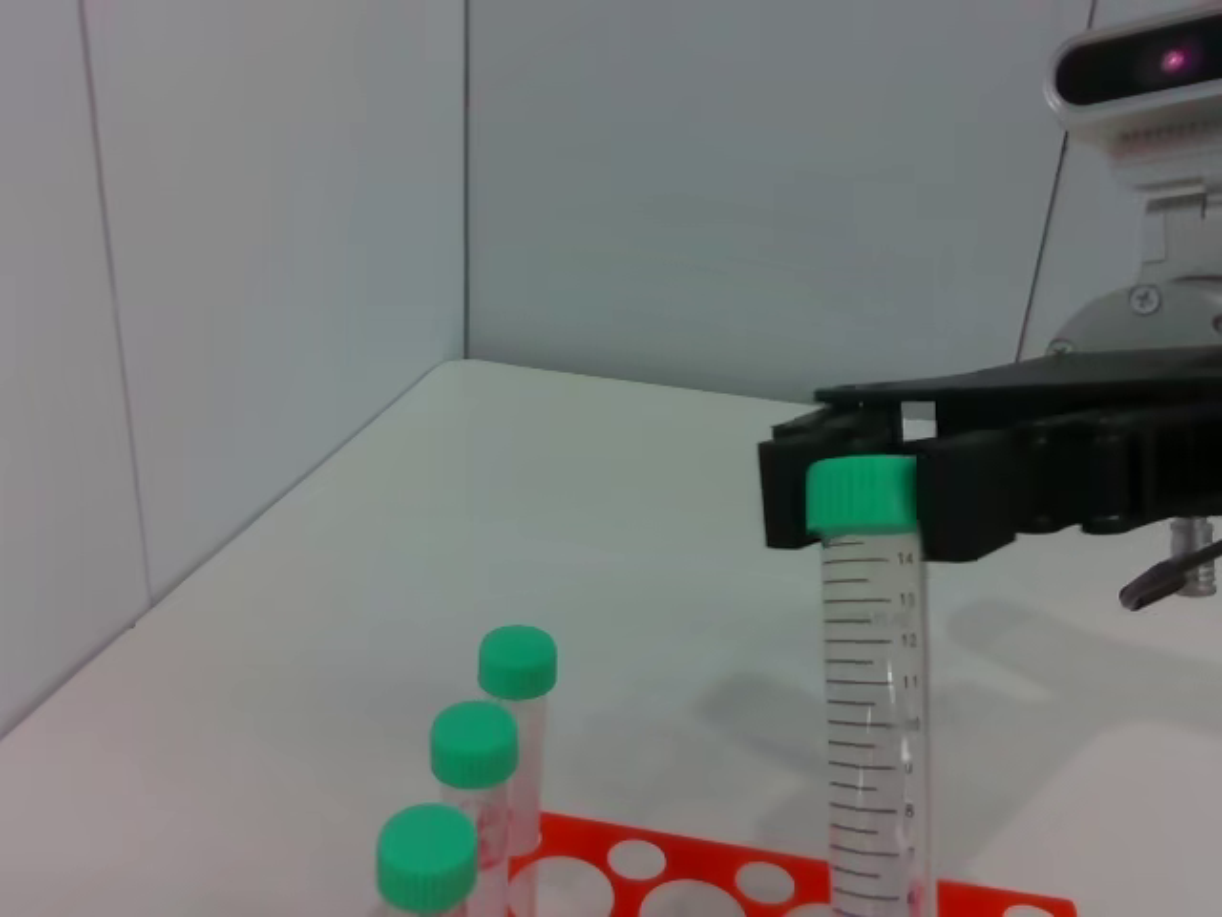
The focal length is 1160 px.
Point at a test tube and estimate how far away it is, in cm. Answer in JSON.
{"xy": [426, 845], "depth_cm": 23.9}
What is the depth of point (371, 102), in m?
0.633
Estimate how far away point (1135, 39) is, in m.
0.294
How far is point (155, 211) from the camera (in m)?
0.470
